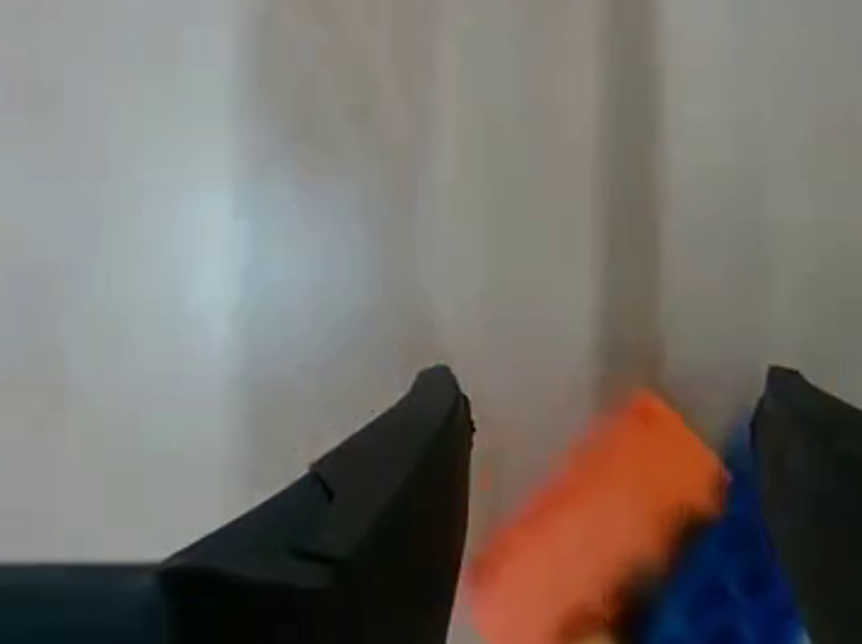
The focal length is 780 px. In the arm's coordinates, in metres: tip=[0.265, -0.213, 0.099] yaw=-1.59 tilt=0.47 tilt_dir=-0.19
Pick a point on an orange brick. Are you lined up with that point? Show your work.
Orange brick: at (600, 522)
Where the gripper would land: (548, 389)
Offset right in the image ≈ 0.009 m
Offset up in the image ≈ -0.027 m
Image right, in the arm's axes = (cos(yaw), sin(yaw)) = (cos(-1.59), sin(-1.59)) = (-0.019, -1.000)
Image up, in the arm's axes = (-sin(yaw), cos(yaw)) = (1.000, -0.019)
Move = offset right × image right + offset up × image up = 0.009 × (-0.019, -1.000) + (-0.027) × (1.000, -0.019) = (-0.027, -0.008) m
Goal = tip + move = (0.265, -0.213) + (-0.027, -0.008) = (0.238, -0.221) m
Length of the move = √((-0.027)² + (-0.008)²) = 0.028 m
Lined up (within 0.02 m)? 0.028 ≥ 0.02, so no
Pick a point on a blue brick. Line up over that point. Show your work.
Blue brick: at (752, 560)
Where the gripper would land: (548, 389)
Offset right in the image ≈ 0.044 m
Offset up in the image ≈ -0.037 m
Image right, in the arm's axes = (cos(yaw), sin(yaw)) = (cos(-1.59), sin(-1.59)) = (-0.019, -1.000)
Image up, in the arm's axes = (-sin(yaw), cos(yaw)) = (1.000, -0.019)
Move = offset right × image right + offset up × image up = 0.044 × (-0.019, -1.000) + (-0.037) × (1.000, -0.019) = (-0.038, -0.043) m
Goal = tip + move = (0.265, -0.213) + (-0.038, -0.043) = (0.227, -0.256) m
Length of the move = √((-0.038)² + (-0.043)²) = 0.057 m
Lined up before the move (within 0.02 m)? 0.057 ≥ 0.02, so no
